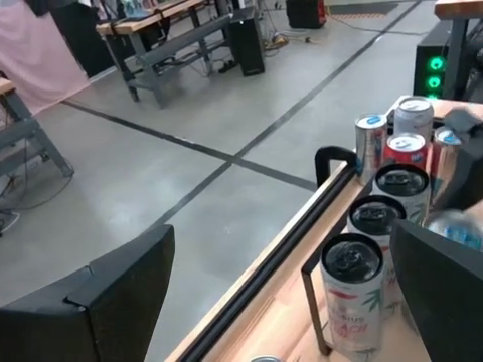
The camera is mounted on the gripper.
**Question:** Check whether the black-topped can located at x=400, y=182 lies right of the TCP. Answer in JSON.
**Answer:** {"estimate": true}

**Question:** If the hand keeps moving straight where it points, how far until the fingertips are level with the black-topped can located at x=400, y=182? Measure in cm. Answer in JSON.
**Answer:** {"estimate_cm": 23.3}

